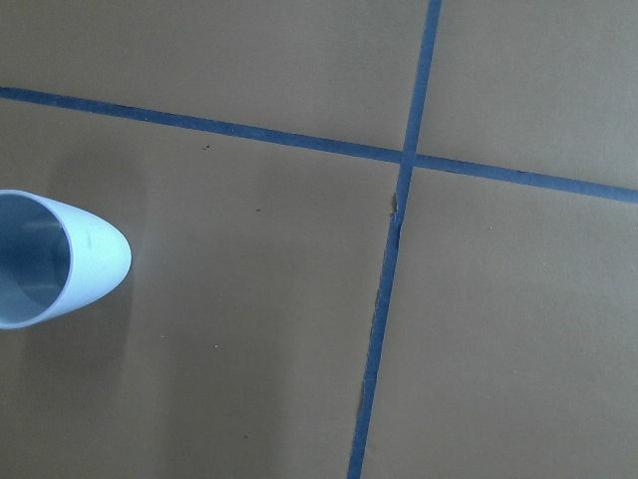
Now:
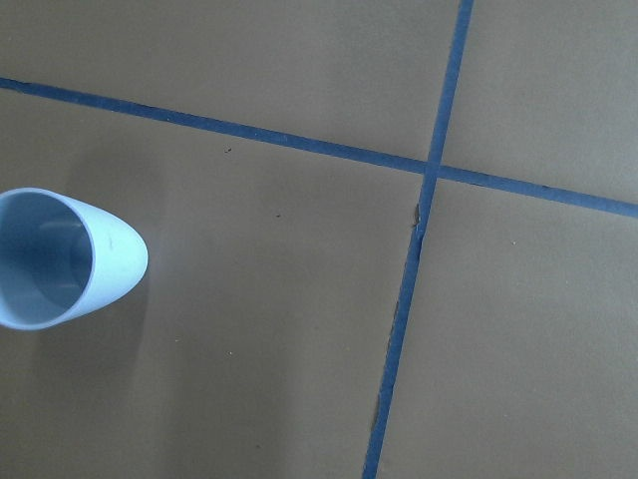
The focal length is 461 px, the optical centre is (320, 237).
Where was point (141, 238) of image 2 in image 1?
[123, 236]
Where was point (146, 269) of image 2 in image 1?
[129, 267]
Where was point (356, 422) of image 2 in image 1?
[341, 410]
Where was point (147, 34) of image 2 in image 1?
[122, 35]
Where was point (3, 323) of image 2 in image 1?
out of view
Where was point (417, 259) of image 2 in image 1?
[396, 248]
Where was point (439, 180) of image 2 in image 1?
[415, 168]
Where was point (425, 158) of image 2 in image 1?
[400, 147]
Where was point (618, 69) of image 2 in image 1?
[588, 53]
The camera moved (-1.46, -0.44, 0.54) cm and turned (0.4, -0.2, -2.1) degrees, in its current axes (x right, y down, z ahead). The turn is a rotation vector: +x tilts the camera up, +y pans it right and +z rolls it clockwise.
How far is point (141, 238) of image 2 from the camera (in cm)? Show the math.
Same point in image 1: (123, 236)
Lens distortion: small
Without the rotation = (123, 236) rotated by (-0.4, 0.2, 2.1) degrees = (125, 232)
Disparity in x = 125 - 141 = -16 px
Pixels from centre = 125 - 320 = -195 px
Depth = (focal length · move right - pixels from centre · move ahead) / disparity = (461 · (-1.46) - (-195) · 0.54) / (-16) = (-673.06 - (-105.3)) / (-16) = -567.76 / (-16) = 35.5 cm
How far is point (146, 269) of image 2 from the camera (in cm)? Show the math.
Same point in image 1: (129, 267)
Lens distortion: small
Without the rotation = (129, 267) rotated by (-0.4, 0.2, 2.1) degrees = (130, 263)
Disparity in x = 130 - 146 = -16 px
Pixels from centre = 130 - 320 = -190 px
Depth = (focal length · move right - pixels from centre · move ahead) / disparity = (461 · (-1.46) - (-190) · 0.54) / (-16) = (-673.06 - (-102.6)) / (-16) = -570.46 / (-16) = 35.7 cm
